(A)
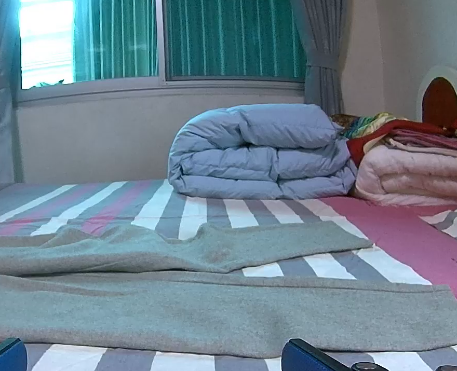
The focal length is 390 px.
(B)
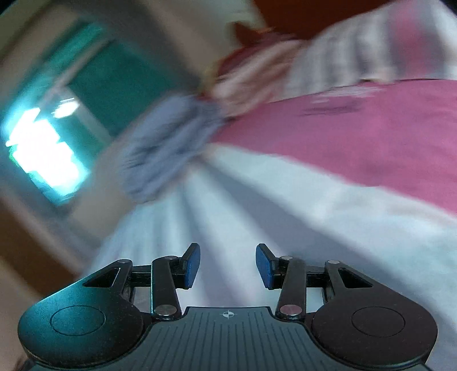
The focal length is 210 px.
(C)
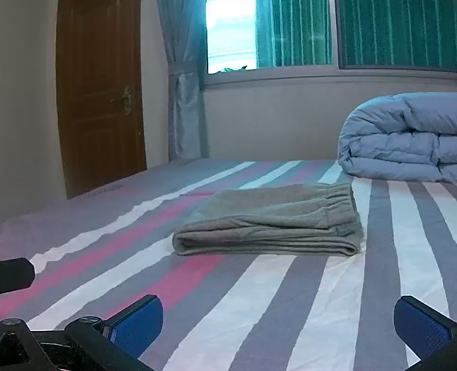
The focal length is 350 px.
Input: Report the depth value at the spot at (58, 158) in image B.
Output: 143.6 centimetres
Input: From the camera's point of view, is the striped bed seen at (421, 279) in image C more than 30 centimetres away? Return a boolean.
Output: true
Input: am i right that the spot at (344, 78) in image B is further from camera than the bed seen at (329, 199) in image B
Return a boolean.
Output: true
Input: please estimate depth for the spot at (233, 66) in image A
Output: 198.5 centimetres
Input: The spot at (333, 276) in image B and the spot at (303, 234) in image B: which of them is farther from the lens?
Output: the spot at (303, 234) in image B
